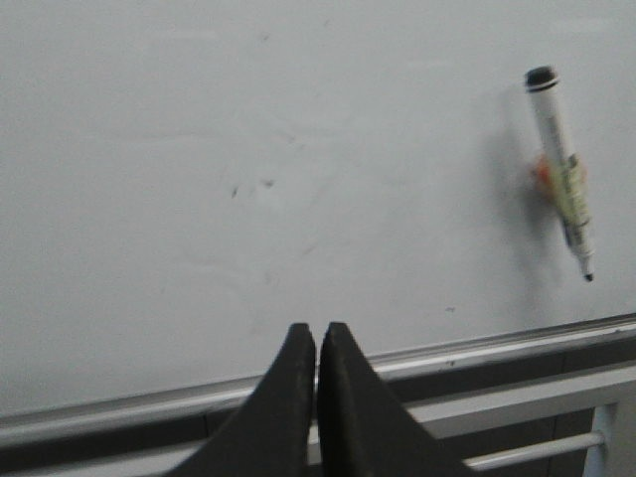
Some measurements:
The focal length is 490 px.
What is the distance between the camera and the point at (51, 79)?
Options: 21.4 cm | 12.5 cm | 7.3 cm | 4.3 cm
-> 21.4 cm
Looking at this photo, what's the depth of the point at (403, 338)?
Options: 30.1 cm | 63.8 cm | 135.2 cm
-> 30.1 cm
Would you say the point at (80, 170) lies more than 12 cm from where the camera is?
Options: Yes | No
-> Yes
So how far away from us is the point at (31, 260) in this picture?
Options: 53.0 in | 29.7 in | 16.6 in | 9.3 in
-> 9.3 in
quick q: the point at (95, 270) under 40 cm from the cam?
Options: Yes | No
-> Yes
